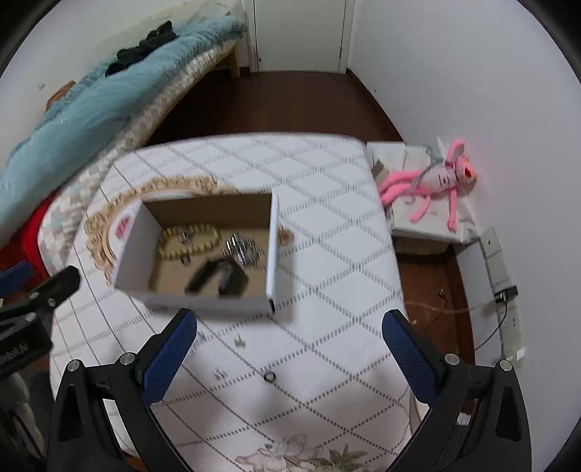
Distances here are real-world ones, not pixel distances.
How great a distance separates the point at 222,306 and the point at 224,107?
5.146ft

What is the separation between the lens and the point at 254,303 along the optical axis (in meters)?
0.202

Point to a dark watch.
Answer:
(218, 277)

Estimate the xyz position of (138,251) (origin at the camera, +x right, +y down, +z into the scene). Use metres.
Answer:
(-0.190, 0.006, 0.236)

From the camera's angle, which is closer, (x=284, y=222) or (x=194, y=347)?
(x=194, y=347)

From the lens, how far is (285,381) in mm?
213

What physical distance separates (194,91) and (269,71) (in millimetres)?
765

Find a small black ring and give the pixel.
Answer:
(269, 377)

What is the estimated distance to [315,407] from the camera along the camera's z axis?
0.197 m

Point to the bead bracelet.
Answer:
[189, 241]

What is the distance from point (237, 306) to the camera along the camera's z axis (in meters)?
0.214

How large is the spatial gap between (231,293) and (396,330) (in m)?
0.194

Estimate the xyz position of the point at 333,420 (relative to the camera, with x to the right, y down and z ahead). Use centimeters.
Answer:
(4.9, 19.1, 18.8)

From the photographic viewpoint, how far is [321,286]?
0.265 metres

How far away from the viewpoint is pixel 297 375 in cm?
21.5

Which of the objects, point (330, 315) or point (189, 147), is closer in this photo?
point (330, 315)

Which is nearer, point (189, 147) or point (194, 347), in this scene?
point (194, 347)

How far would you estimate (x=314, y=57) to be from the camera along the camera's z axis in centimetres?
156.1

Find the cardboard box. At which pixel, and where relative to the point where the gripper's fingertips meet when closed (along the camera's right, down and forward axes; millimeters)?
(203, 303), offset (-85, 20, 77)

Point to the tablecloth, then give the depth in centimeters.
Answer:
[327,261], 28.1 centimeters

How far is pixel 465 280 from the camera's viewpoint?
0.620 m

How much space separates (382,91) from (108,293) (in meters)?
1.677
